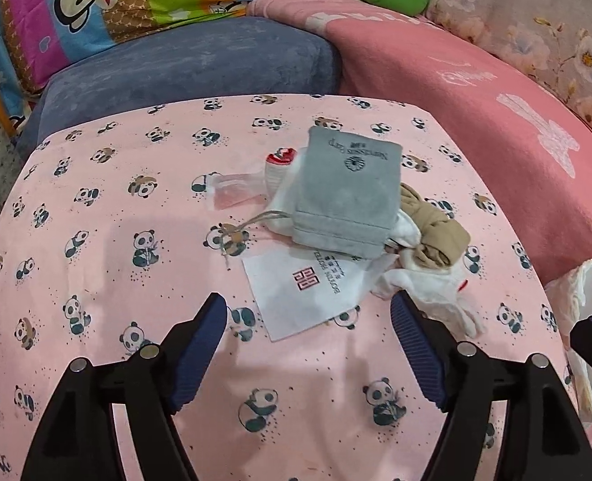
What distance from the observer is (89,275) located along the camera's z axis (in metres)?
0.189

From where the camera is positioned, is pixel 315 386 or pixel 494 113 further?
pixel 494 113

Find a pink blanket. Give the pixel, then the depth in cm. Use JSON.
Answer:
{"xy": [482, 130], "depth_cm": 36.2}

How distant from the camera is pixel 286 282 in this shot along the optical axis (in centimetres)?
20.3

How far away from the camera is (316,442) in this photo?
0.472 ft

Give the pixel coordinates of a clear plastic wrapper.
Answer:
[231,189]

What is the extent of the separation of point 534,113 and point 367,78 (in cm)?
40.7

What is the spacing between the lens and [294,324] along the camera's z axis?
18.7 cm

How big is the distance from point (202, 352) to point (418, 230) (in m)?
0.166

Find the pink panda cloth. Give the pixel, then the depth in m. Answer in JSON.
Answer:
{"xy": [124, 206], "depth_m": 0.230}

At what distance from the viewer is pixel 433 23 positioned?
0.779 metres

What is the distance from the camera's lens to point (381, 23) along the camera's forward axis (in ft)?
1.804

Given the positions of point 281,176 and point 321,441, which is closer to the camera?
point 321,441

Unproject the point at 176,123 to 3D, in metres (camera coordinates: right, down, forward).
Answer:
(-0.152, -0.144, 0.302)

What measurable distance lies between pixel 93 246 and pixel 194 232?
104 millimetres

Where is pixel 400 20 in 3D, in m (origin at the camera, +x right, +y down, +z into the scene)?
(0.330, -0.704, 0.629)

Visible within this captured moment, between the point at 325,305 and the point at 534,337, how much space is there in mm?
217

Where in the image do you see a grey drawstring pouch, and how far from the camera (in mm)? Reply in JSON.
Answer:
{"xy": [348, 189], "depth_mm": 188}

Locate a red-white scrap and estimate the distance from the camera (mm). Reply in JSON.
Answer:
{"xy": [280, 160], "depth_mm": 195}

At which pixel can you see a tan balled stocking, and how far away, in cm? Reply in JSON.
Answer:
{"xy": [438, 238], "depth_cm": 18.1}

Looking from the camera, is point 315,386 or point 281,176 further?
point 281,176

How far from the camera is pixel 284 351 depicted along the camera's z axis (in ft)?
0.580

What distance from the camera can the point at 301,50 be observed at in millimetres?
528
